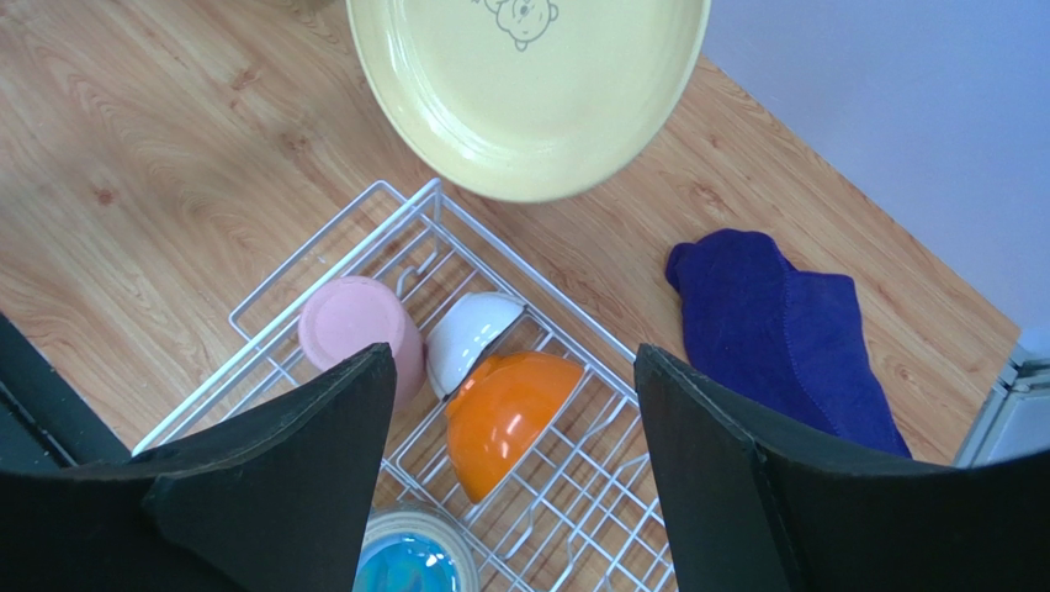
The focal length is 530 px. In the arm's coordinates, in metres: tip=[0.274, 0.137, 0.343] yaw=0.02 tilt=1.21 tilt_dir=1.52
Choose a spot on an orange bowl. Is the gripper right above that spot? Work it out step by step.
Orange bowl: at (512, 397)
Going straight down, the gripper lands at: (460, 419)
Error right in the picture ~ 0.030 m
Error up in the picture ~ 0.011 m
Picture right, in the arm's axes = (cos(yaw), sin(yaw)) = (cos(0.02), sin(0.02)) = (1.000, 0.020)
Picture up, in the arm's axes = (-sin(yaw), cos(yaw)) = (-0.020, 1.000)
Move = error right * picture right + error up * picture up = 0.030 * (1.000, 0.020) + 0.011 * (-0.020, 1.000) = (0.030, 0.012) m
Target = tip + move = (0.274, 0.137) + (0.030, 0.012) = (0.304, 0.149) m
Distance to move = sqrt(0.030**2 + 0.012**2) = 0.032 m
Lined up (within 0.02 m)? 0.032 >= 0.02, so no
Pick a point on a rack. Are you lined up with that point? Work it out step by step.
Rack: at (563, 530)
Going straight down, the gripper lands at: (460, 419)
Error right in the picture ~ 0.099 m
Error up in the picture ~ -0.079 m
Picture right, in the arm's axes = (cos(yaw), sin(yaw)) = (cos(0.02), sin(0.02)) = (1.000, 0.020)
Picture up, in the arm's axes = (-sin(yaw), cos(yaw)) = (-0.020, 1.000)
Move = error right * picture right + error up * picture up = 0.099 * (1.000, 0.020) + (-0.079) * (-0.020, 1.000) = (0.101, -0.077) m
Target = tip + move = (0.274, 0.137) + (0.101, -0.077) = (0.375, 0.060) m
Distance to move = sqrt(0.101**2 + (-0.077)**2) = 0.127 m
Lined up (within 0.02 m)? 0.127 >= 0.02, so no
